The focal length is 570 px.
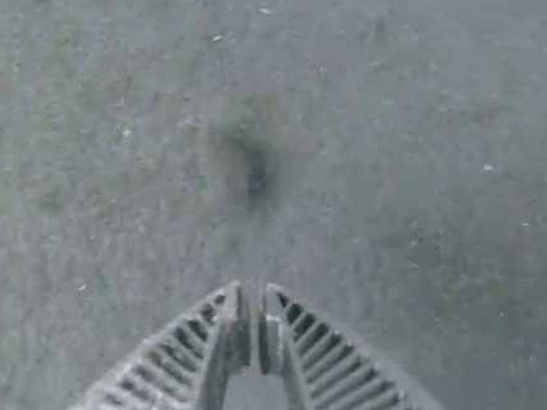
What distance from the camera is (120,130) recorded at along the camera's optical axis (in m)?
0.210

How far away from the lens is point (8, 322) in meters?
0.196

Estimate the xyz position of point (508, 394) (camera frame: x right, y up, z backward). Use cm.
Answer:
(6.6, -5.4, -15.9)

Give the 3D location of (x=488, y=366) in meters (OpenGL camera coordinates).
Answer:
(0.062, -0.047, -0.162)

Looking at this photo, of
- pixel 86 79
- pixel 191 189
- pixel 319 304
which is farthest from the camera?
pixel 86 79

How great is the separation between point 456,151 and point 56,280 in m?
0.139

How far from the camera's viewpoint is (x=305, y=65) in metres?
0.203

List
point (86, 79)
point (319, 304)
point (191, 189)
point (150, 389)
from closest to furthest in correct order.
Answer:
point (150, 389) < point (319, 304) < point (191, 189) < point (86, 79)

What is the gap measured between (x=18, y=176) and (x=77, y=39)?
0.057 meters

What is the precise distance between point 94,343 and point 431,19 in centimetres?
15.6

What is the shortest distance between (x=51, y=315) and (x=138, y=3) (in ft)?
0.394

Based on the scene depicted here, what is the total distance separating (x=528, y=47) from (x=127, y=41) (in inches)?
5.61

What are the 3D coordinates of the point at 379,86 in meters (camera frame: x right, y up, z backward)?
(0.036, 0.040, -0.195)

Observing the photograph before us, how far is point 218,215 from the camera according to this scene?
0.193 metres

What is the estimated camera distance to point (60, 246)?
0.659ft

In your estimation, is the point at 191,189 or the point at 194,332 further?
the point at 191,189

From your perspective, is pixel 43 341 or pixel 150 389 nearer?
pixel 150 389

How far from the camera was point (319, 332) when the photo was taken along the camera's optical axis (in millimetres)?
114

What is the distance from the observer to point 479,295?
168 millimetres

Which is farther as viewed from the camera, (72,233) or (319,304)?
(72,233)

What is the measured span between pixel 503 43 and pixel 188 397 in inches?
6.19

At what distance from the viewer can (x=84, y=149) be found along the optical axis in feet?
0.691

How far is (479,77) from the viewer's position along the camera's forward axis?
189mm
